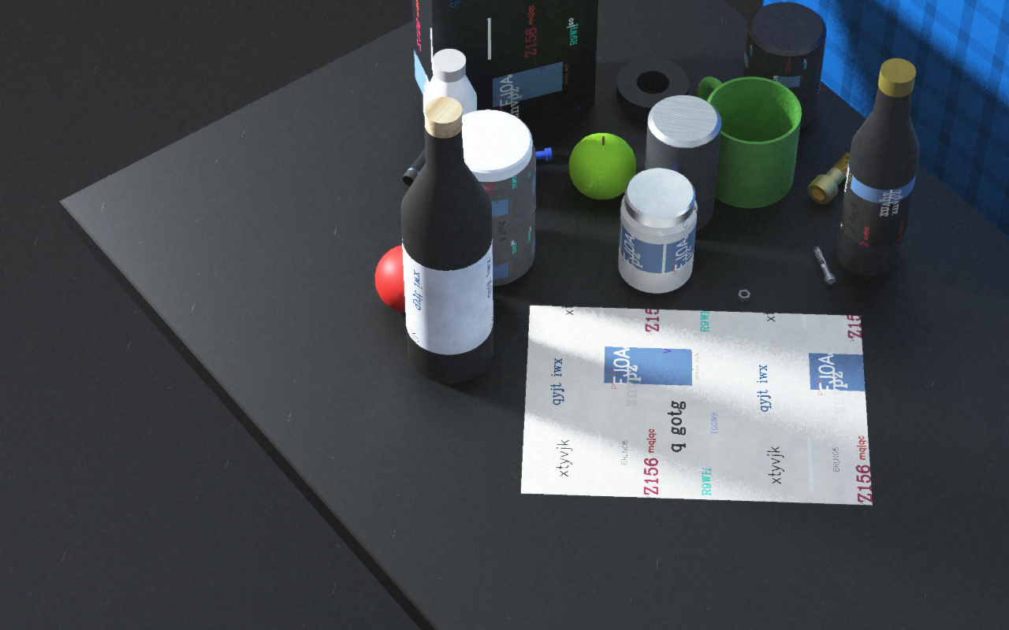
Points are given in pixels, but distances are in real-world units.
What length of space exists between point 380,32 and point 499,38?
1.455 metres

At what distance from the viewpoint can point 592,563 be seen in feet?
6.800

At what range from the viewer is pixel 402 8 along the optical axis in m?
3.776

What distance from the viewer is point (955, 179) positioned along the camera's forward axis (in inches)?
108.25

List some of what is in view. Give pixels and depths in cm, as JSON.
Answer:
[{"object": "bottle", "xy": [447, 257], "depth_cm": 207.0}]

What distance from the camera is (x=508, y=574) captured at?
2066mm

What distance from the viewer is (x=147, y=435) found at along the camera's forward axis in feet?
10.659

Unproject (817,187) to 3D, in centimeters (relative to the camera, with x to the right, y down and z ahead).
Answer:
(29.0, -11.9, 232.0)

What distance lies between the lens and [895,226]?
223.1 centimetres

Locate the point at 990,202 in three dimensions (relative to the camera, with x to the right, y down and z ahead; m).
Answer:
(0.528, -0.122, 2.716)

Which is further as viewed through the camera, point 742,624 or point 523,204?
point 523,204

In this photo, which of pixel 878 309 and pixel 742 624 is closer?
pixel 742 624

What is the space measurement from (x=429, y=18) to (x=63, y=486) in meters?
1.157

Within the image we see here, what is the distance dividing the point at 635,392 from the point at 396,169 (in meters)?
0.347

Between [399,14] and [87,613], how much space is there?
44.58 inches

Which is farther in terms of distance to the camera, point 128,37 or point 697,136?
point 128,37

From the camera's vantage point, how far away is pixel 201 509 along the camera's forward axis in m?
3.172

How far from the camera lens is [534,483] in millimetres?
2126
